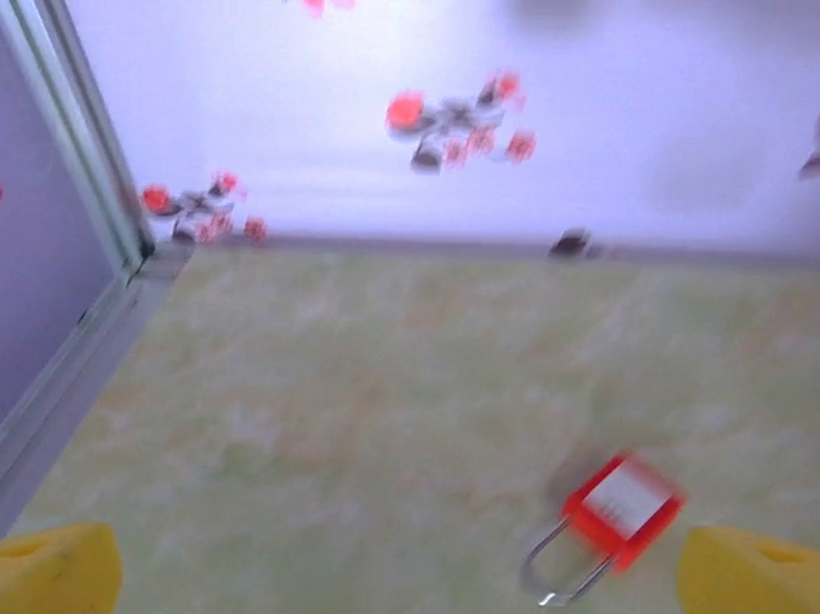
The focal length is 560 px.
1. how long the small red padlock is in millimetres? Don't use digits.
Eighty-eight millimetres
